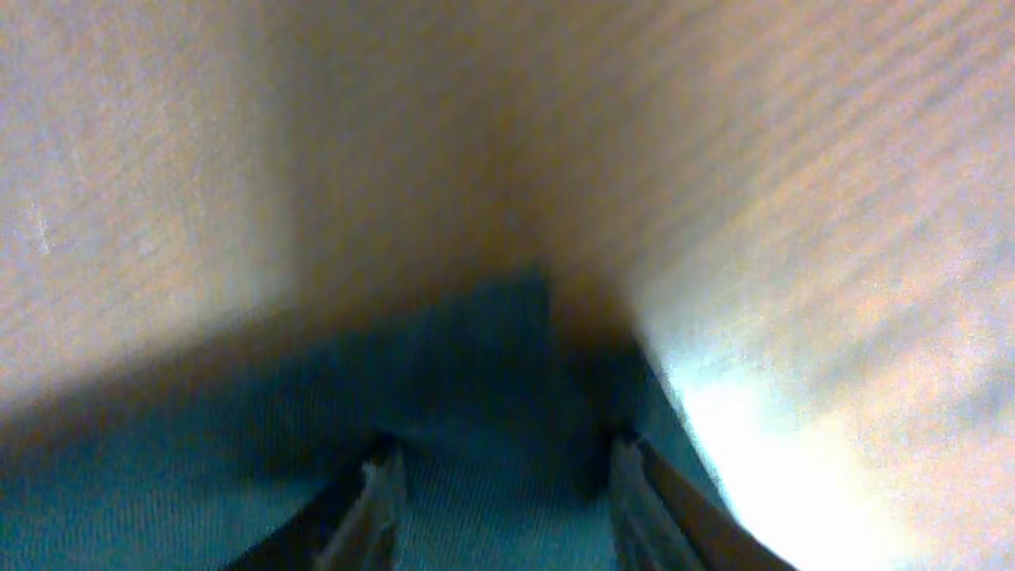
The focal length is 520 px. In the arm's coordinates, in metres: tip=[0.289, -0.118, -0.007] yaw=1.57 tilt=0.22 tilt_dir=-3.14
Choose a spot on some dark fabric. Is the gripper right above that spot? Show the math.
Dark fabric: pixel (156, 498)
Going straight down, the gripper lands at: (502, 451)
Error right in the image ~ -0.071 m
Error up in the image ~ -0.011 m
Image right, in the arm's axes = (cos(yaw), sin(yaw)) = (cos(1.57), sin(1.57)) = (0.001, 1.000)
Image up, in the arm's axes = (-sin(yaw), cos(yaw)) = (-1.000, 0.001)
Move = error right * image right + error up * image up = -0.071 * (0.001, 1.000) + (-0.011) * (-1.000, 0.001) = (0.011, -0.071) m
Target = tip + move = (0.289, -0.118) + (0.011, -0.071) = (0.300, -0.189) m
Distance to move = sqrt(0.011**2 + (-0.071)**2) = 0.072 m
Lined up (within 0.02 m)? 0.072 >= 0.02, so no
